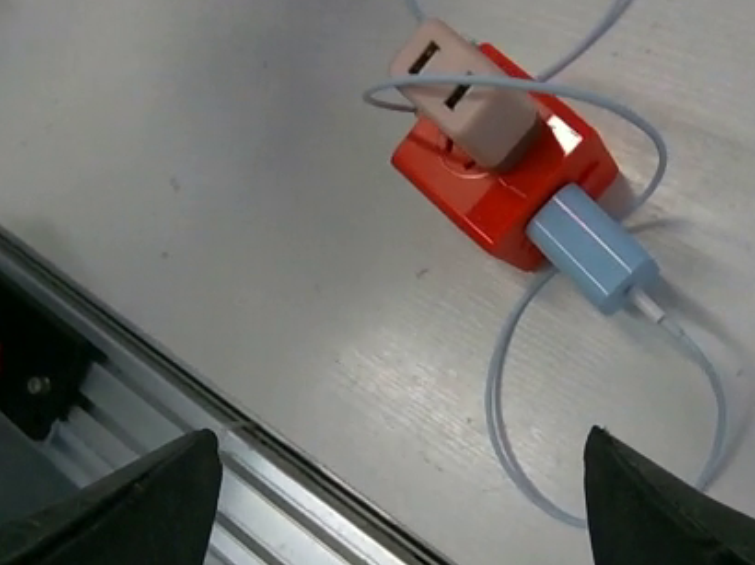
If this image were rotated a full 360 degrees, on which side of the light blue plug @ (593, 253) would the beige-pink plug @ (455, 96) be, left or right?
left

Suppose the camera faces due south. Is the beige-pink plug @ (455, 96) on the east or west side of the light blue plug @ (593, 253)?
east

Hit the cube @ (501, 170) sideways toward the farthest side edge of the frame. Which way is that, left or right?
left

